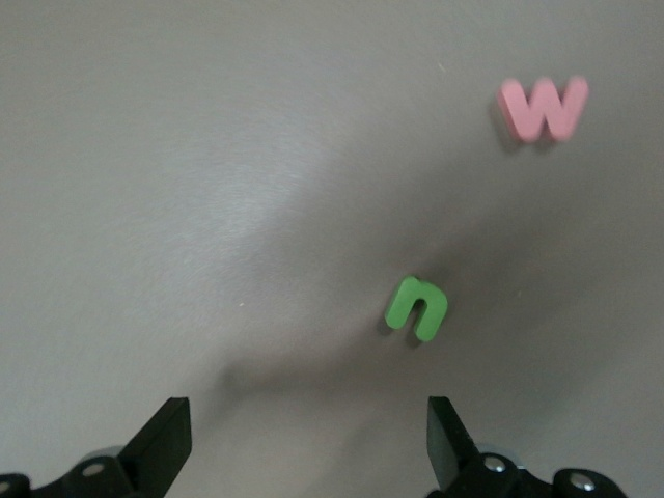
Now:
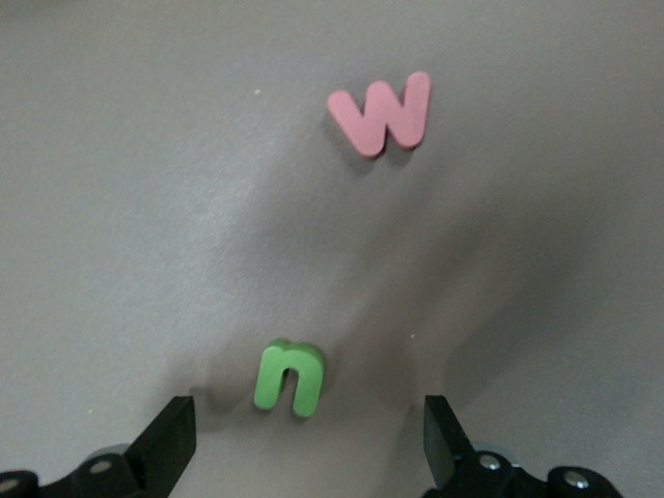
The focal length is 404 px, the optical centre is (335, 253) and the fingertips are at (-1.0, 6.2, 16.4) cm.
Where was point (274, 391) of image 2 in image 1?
[404, 315]
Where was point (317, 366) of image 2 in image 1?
[444, 302]
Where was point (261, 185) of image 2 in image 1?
[428, 144]
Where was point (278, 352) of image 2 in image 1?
[415, 283]
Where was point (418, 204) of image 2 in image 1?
[551, 188]
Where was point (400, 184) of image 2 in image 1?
[542, 168]
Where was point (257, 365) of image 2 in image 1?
[396, 290]
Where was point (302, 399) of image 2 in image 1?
[425, 326]
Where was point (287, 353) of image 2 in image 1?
[422, 286]
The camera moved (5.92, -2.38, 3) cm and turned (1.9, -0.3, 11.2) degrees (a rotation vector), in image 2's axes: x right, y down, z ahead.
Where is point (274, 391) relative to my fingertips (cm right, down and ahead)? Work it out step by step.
Same point in image 1: (404, 315)
Lens distortion: small
Without the rotation = (404, 315) rotated by (-1.9, 0.3, -11.2) degrees = (419, 314)
Disparity in x = 419 - 274 = 145 px
Pixels from centre = 419 - 335 = 84 px
Depth = (focal length * move right - pixels from centre * move ahead) / disparity = (404 * 5.92 - 84 * 3) / 145 = (2391.68 - 252) / 145 = 2139.68 / 145 = 14.8 cm
Right of the camera = (x - centre x) * depth / focal length = (274 - 335) * 14.8 / 404 = -2.2 cm
Down from the camera = (y - centre y) * depth / focal length = (391 - 253) * 14.8 / 404 = 5.1 cm
From the fingertips = (right, down, depth) - fingertips = (-2.2, 5.1, 14.8) - (-1.0, 6.2, 16.4) = (-1.2, -1.1, -1.6) cm
Is that point where the fingertips would close? maybe
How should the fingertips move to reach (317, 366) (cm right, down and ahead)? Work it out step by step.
Same point in image 1: (444, 302)
Lens distortion: small
Without the rotation = (444, 302) rotated by (-1.9, 0.3, -11.2) degrees = (455, 293)
Disparity in x = 455 - 317 = 138 px
Pixels from centre = 455 - 335 = 120 px
Depth = (focal length * move right - pixels from centre * move ahead) / disparity = (404 * 5.92 - 120 * 3) / 138 = (2391.68 - 360) / 138 = 2031.68 / 138 = 14.7 cm
Right of the camera = (x - centre x) * depth / focal length = (317 - 335) * 14.7 / 404 = -0.7 cm
Down from the camera = (y - centre y) * depth / focal length = (366 - 253) * 14.7 / 404 = 4.1 cm
From the fingertips = (right, down, depth) - fingertips = (-0.7, 4.1, 14.7) - (-1.0, 6.2, 16.4) = (0.3, -2.1, -1.7) cm
Is that point where the fingertips would close? no
